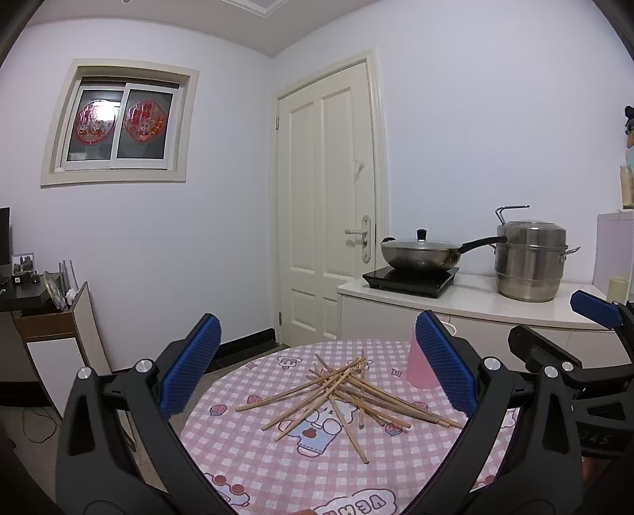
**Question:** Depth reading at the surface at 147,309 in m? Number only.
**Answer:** 1.21

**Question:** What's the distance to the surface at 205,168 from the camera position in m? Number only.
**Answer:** 1.47

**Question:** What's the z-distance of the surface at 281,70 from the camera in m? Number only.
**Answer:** 1.69

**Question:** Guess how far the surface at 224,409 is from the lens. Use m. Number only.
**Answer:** 0.31

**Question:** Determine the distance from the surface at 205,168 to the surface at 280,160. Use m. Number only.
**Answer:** 0.56

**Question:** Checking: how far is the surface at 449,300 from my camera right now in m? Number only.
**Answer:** 0.64

